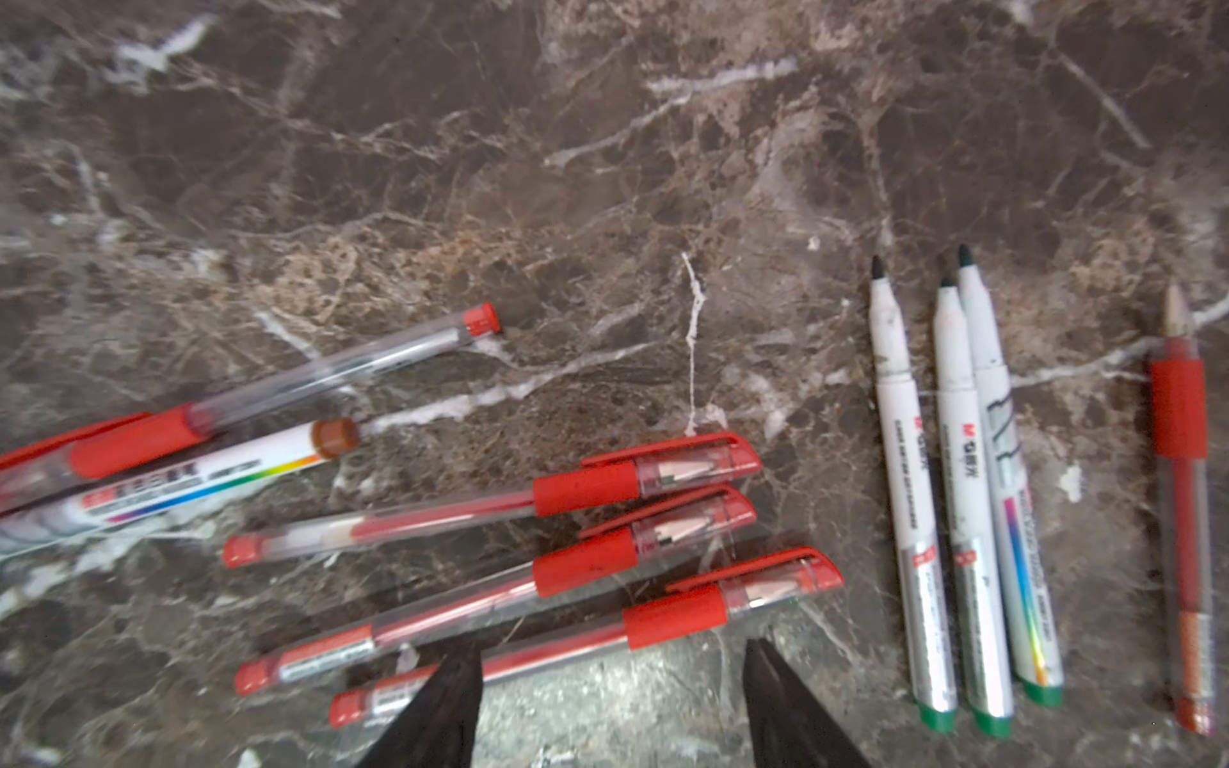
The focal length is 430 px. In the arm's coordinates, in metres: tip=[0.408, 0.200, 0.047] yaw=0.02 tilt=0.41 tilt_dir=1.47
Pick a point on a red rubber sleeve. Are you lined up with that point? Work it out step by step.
Red rubber sleeve: pixel (603, 555)
Spot straight below the gripper: (600, 571)
Error right in the picture ~ 0.001 m
Error up in the picture ~ 0.004 m
Picture right, in the arm's axes = (cos(yaw), sin(yaw)) = (cos(0.02), sin(0.02)) = (1.000, 0.020)
Picture up, in the arm's axes = (-sin(yaw), cos(yaw)) = (-0.020, 1.000)
Move = error right * picture right + error up * picture up = 0.001 * (1.000, 0.020) + 0.004 * (-0.020, 1.000) = (0.001, 0.004) m
New position = tip + move = (0.408, 0.200) + (0.001, 0.004) = (0.409, 0.204) m
Distance to move = sqrt(0.001**2 + 0.004**2) = 0.004 m
Lined up (within 0.02 m)? 0.004 < 0.02, so yes
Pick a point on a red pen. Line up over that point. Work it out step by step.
Red pen: pixel (693, 462)
Spot straight below the gripper: (600, 571)
Error right in the picture ~ 0.028 m
Error up in the picture ~ 0.027 m
Picture right, in the arm's axes = (cos(yaw), sin(yaw)) = (cos(0.02), sin(0.02)) = (1.000, 0.020)
Picture up, in the arm's axes = (-sin(yaw), cos(yaw)) = (-0.020, 1.000)
Move = error right * picture right + error up * picture up = 0.028 * (1.000, 0.020) + 0.027 * (-0.020, 1.000) = (0.027, 0.028) m
New position = tip + move = (0.408, 0.200) + (0.027, 0.028) = (0.435, 0.228) m
Distance to move = sqrt(0.027**2 + 0.028**2) = 0.039 m
Lined up already (within 0.02 m)? 0.039 >= 0.02, so no
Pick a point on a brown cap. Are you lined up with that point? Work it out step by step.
Brown cap: pixel (335, 436)
Spot straight below the gripper: (600, 571)
Error right in the picture ~ -0.071 m
Error up in the picture ~ 0.035 m
Picture right, in the arm's axes = (cos(yaw), sin(yaw)) = (cos(0.02), sin(0.02)) = (1.000, 0.020)
Picture up, in the arm's axes = (-sin(yaw), cos(yaw)) = (-0.020, 1.000)
Move = error right * picture right + error up * picture up = -0.071 * (1.000, 0.020) + 0.035 * (-0.020, 1.000) = (-0.072, 0.034) m
New position = tip + move = (0.408, 0.200) + (-0.072, 0.034) = (0.336, 0.234) m
Distance to move = sqrt((-0.072)**2 + 0.034**2) = 0.080 m
Lined up (within 0.02 m)? 0.080 >= 0.02, so no
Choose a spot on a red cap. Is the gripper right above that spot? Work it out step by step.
Red cap: pixel (480, 318)
Spot straight below the gripper: (600, 571)
Error right in the picture ~ -0.033 m
Error up in the picture ~ 0.066 m
Picture right, in the arm's axes = (cos(yaw), sin(yaw)) = (cos(0.02), sin(0.02)) = (1.000, 0.020)
Picture up, in the arm's axes = (-sin(yaw), cos(yaw)) = (-0.020, 1.000)
Move = error right * picture right + error up * picture up = -0.033 * (1.000, 0.020) + 0.066 * (-0.020, 1.000) = (-0.034, 0.065) m
New position = tip + move = (0.408, 0.200) + (-0.034, 0.065) = (0.374, 0.265) m
Distance to move = sqrt((-0.034)**2 + 0.065**2) = 0.073 m
Lined up (within 0.02 m)? 0.073 >= 0.02, so no
